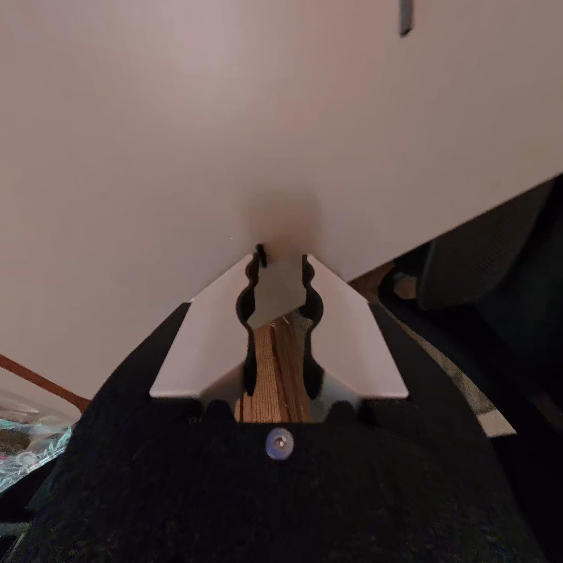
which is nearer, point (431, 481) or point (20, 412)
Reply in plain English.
Of point (431, 481) and point (20, 412), the shallower in depth is point (431, 481).
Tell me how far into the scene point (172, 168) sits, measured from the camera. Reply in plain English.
Measured from the camera, point (172, 168) is 5.0 inches away.
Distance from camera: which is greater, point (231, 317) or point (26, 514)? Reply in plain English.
From the camera's viewpoint, the farther of point (231, 317) and point (26, 514) is point (26, 514).
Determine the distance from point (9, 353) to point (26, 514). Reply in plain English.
The direct distance between point (9, 353) and point (26, 514) works out to 28.2 inches.
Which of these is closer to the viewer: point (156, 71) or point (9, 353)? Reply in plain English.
Looking at point (156, 71) and point (9, 353), the camera sits closer to point (156, 71).
